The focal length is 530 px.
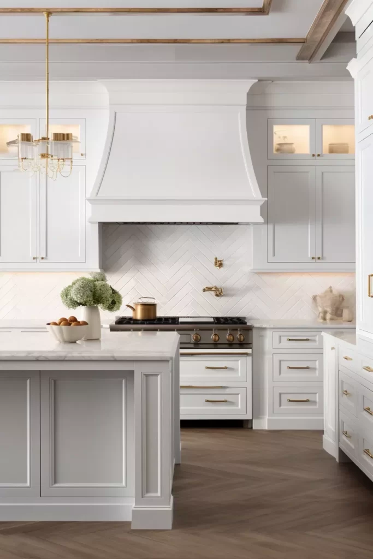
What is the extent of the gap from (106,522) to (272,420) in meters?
2.22

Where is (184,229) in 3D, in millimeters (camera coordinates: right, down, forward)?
(-22, -498, 5273)

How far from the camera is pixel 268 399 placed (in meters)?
4.71

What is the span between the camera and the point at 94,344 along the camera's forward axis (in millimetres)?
2971

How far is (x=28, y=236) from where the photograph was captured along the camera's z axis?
488 centimetres

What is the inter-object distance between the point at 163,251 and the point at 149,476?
2.86 metres

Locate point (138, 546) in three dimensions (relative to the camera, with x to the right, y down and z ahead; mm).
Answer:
(-226, 1274, 2549)

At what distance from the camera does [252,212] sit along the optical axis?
15.2 ft

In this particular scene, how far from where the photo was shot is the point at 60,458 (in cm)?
283

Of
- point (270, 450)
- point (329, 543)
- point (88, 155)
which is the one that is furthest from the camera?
point (88, 155)

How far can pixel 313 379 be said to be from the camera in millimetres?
4711

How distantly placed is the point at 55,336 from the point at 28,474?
2.43ft

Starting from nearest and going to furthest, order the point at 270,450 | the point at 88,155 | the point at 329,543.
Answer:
the point at 329,543, the point at 270,450, the point at 88,155

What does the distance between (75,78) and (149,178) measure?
1119 mm

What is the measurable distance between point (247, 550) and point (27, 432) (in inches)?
49.7

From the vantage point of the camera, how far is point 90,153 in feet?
16.0

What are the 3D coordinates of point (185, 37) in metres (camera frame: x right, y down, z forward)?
(0.00, -1.89, 4.19)

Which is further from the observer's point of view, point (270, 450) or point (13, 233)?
point (13, 233)

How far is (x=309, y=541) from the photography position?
8.52 ft

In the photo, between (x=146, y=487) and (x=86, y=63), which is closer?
(x=146, y=487)

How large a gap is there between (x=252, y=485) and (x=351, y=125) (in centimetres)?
333

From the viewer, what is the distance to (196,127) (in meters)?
4.72
